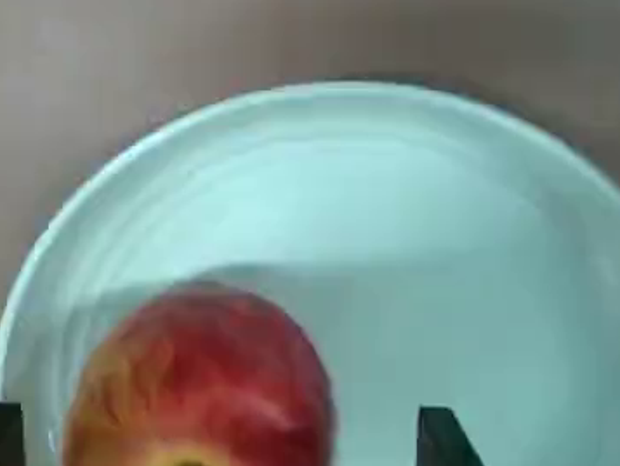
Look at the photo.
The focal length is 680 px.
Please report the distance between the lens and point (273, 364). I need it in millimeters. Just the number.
159

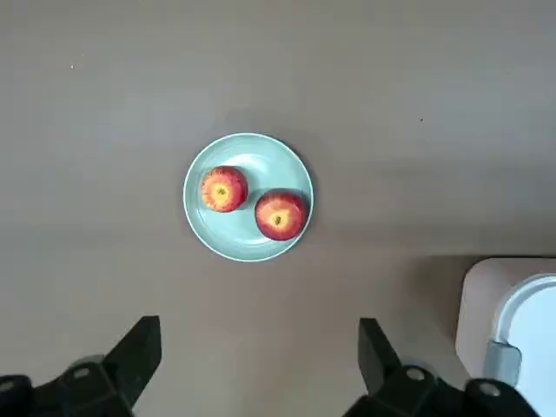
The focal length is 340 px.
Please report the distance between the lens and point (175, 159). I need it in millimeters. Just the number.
535

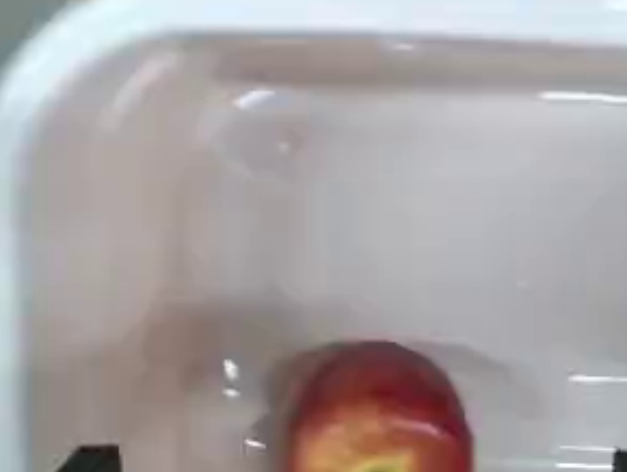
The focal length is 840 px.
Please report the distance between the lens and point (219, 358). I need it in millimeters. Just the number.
374

